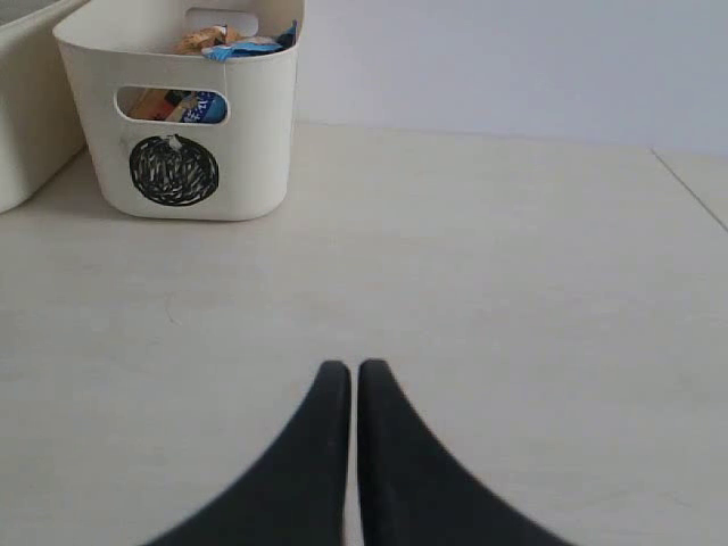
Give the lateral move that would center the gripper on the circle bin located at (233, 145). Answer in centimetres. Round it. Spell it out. nine centimetres left
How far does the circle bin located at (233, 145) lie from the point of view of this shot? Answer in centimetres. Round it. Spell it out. forty-three centimetres
